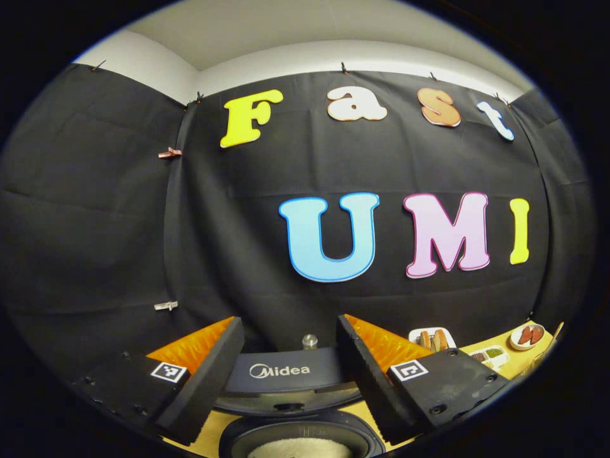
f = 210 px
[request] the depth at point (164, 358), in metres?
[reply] 0.071
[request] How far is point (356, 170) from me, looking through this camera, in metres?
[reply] 0.690
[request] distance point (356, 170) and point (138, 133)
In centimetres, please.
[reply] 95.9
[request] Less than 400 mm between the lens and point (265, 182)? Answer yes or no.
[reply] no
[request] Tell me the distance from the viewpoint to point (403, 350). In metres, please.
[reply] 0.087
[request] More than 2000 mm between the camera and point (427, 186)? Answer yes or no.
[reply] no
